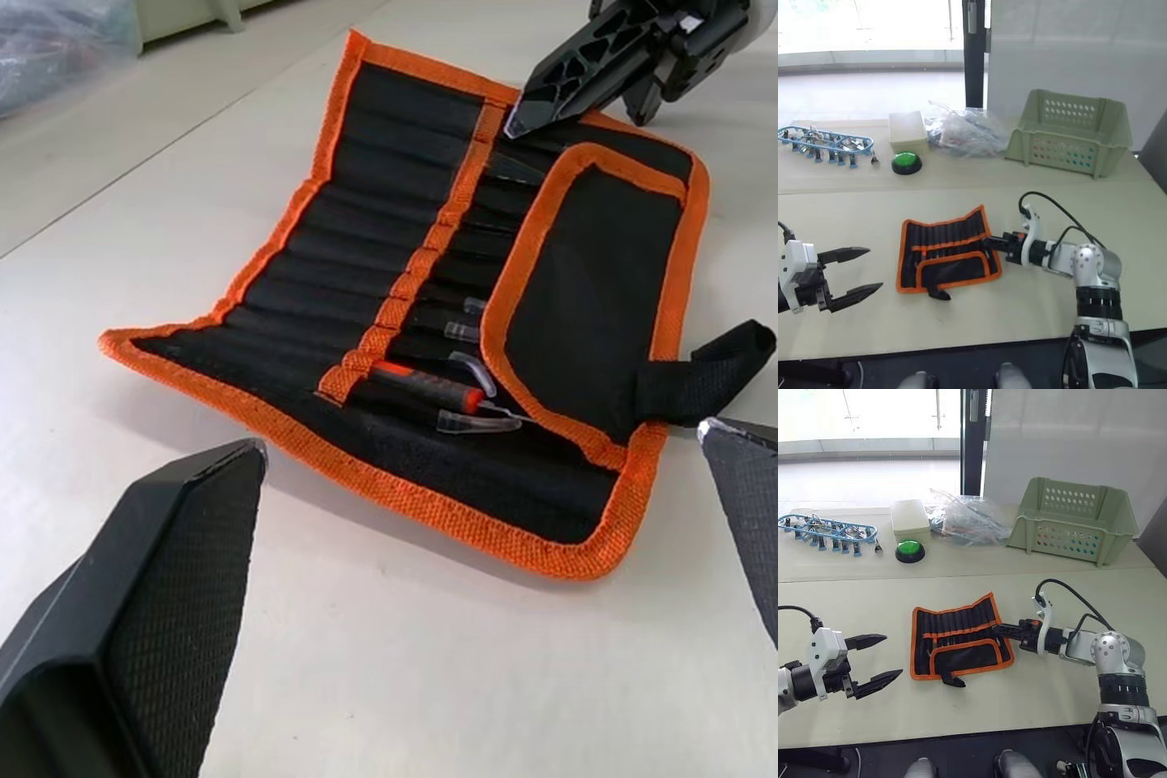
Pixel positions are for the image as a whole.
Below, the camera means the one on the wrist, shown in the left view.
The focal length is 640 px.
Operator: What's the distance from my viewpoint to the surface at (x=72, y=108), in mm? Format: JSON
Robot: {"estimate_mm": 395}
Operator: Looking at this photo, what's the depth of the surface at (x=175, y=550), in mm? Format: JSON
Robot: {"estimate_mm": 70}
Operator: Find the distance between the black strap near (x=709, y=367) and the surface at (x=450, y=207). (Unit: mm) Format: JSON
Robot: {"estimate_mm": 124}
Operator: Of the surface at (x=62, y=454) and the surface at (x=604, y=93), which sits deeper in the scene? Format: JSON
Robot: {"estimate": "surface at (x=604, y=93)"}
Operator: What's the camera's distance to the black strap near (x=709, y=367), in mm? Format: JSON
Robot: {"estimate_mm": 192}
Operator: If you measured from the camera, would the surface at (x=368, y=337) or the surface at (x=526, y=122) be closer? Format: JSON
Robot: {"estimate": "surface at (x=368, y=337)"}
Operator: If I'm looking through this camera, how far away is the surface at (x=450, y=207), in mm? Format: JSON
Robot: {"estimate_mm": 264}
